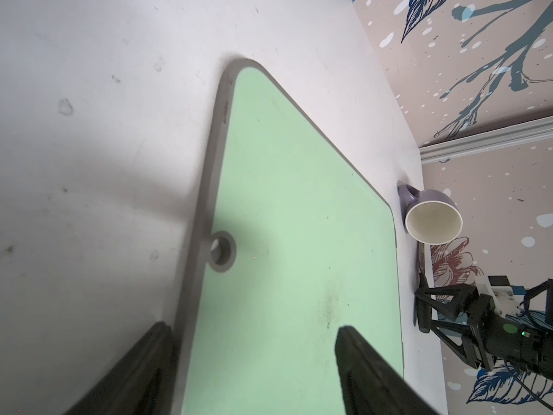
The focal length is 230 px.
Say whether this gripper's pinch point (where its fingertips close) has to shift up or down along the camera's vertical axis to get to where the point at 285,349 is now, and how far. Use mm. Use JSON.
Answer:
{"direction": "down", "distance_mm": 30}

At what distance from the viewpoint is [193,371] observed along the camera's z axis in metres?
0.093

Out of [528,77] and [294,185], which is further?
[528,77]

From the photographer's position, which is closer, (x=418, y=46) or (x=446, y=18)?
(x=446, y=18)

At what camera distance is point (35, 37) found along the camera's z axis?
0.067m

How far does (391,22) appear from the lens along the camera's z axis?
0.443 m

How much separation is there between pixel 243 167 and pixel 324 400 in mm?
162

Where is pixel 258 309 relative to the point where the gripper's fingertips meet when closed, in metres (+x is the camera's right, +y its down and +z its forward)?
(-0.002, 0.002, 0.030)

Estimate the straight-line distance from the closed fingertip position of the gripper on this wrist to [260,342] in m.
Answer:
0.034

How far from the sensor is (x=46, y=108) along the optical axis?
0.068 metres

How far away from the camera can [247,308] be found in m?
0.120

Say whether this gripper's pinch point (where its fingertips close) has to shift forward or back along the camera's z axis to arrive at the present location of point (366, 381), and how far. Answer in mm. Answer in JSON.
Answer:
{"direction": "back", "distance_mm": 20}

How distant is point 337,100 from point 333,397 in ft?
0.871

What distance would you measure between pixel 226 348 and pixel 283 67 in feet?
0.614

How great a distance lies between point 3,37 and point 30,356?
3.49 inches

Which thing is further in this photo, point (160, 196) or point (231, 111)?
point (231, 111)

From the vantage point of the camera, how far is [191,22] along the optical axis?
11.7 centimetres

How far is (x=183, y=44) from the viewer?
11.2cm

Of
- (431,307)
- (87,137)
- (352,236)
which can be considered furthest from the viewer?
(431,307)

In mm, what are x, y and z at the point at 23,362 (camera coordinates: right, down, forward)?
(-71, 41, 59)

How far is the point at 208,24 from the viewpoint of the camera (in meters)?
0.127

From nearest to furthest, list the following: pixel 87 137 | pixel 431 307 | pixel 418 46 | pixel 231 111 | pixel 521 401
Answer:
pixel 87 137 → pixel 231 111 → pixel 431 307 → pixel 418 46 → pixel 521 401

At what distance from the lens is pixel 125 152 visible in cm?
8.5

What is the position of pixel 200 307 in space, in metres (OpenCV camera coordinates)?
(-0.033, 0.040, 0.099)

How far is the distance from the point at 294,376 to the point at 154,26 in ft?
0.630

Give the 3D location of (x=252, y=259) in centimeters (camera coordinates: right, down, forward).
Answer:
(-1.4, 2.6, 12.6)

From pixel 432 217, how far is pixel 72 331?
495mm
